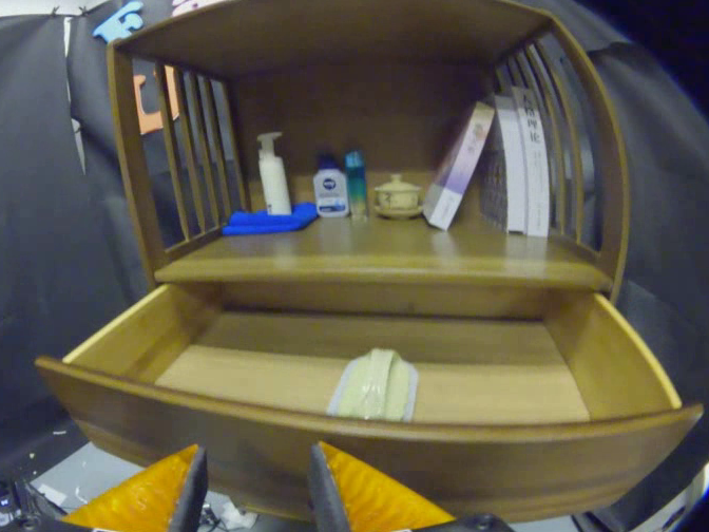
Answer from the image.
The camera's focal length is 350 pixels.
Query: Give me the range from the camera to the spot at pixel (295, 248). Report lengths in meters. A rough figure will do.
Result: 0.44 m
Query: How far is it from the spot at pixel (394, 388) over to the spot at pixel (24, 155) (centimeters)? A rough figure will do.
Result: 126 cm
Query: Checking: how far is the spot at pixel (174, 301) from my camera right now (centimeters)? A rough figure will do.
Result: 38 cm
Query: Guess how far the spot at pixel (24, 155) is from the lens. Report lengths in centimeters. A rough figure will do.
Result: 68 cm
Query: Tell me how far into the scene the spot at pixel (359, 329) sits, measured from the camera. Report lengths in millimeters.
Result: 451 mm
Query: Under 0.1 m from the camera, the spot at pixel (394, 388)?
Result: No
